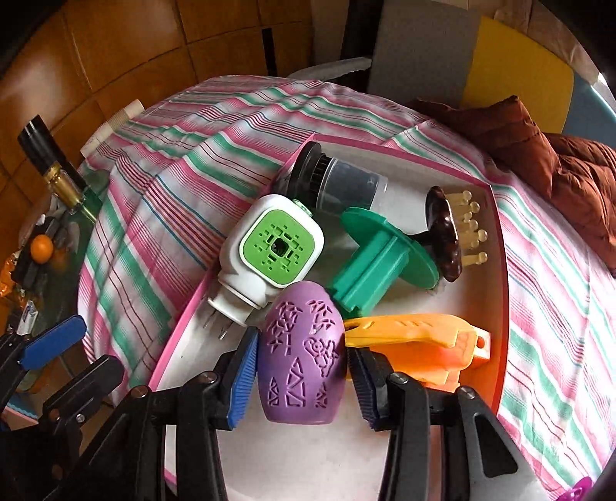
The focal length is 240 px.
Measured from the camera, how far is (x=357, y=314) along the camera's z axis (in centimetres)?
12.0

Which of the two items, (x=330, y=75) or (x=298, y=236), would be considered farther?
(x=330, y=75)

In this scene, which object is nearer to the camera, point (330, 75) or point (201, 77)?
point (330, 75)

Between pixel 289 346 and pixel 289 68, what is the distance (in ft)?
4.264

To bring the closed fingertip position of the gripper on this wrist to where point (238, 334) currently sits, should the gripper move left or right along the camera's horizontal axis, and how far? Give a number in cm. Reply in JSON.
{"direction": "left", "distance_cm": 4.3}

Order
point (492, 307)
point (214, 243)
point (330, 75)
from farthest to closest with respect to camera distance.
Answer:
point (330, 75)
point (214, 243)
point (492, 307)

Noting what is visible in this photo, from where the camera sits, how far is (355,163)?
211 mm

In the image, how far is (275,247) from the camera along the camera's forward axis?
12.8 cm

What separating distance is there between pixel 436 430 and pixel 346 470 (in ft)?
0.199

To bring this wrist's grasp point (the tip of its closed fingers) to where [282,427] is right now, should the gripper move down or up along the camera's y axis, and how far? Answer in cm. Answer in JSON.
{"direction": "down", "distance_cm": 5.5}

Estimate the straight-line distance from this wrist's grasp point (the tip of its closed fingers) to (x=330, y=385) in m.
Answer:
0.039

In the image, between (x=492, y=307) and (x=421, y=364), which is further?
(x=492, y=307)

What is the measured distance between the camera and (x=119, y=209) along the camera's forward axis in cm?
22.4

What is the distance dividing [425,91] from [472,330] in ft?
2.945

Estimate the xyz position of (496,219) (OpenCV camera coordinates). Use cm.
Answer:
(16.1, -4.1, 14.4)

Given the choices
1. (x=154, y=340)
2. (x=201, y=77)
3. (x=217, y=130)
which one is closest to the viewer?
(x=154, y=340)

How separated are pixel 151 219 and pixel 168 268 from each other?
75 mm

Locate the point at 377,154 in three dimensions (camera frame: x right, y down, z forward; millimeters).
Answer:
(71, -108, 198)

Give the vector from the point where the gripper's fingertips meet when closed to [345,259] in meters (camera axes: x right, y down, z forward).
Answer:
(0.029, -0.043, 0.037)

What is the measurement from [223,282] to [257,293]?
0.020 meters

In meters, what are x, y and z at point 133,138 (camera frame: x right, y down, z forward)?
(-0.383, -0.295, 0.369)

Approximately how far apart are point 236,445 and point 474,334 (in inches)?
5.70

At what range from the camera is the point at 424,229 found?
174 mm

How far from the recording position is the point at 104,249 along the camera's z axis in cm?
19.6

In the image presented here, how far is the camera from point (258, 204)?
12.7 cm

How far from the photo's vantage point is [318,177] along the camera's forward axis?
149 mm

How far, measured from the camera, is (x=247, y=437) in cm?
11.1
